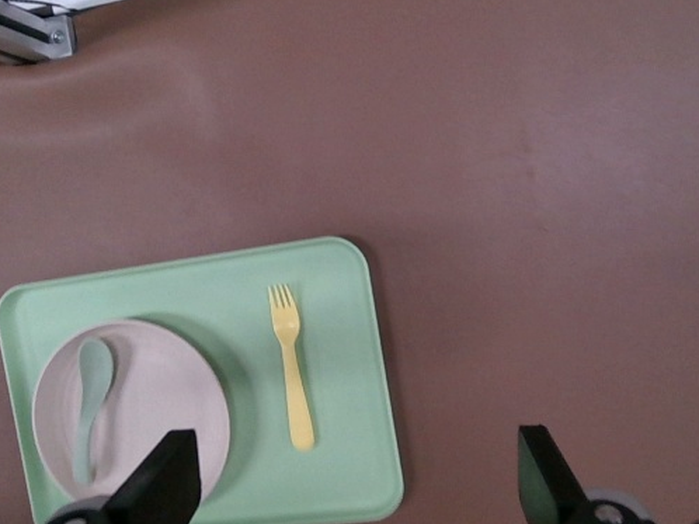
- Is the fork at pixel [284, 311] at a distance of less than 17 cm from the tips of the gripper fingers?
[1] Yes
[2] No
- 2
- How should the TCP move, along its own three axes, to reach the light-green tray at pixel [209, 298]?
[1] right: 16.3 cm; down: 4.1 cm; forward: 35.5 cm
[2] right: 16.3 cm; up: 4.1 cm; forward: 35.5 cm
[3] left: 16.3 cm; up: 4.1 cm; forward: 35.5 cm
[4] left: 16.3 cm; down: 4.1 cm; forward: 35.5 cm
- 4
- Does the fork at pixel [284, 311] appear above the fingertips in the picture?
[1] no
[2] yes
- 2
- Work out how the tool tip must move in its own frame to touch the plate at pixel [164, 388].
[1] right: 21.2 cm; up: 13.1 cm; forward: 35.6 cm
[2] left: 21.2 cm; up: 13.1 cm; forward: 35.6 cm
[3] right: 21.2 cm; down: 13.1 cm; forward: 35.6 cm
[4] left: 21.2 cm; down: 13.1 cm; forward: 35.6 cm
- 4
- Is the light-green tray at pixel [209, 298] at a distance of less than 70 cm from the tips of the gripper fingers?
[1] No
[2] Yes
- 2
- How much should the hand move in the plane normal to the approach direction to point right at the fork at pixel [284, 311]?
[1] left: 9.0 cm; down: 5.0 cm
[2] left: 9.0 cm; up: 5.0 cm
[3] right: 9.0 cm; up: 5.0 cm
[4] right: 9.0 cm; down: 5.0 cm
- 1
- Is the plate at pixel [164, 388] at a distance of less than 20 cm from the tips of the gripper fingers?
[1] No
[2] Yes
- 1
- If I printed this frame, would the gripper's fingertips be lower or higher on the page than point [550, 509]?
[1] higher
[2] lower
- 1
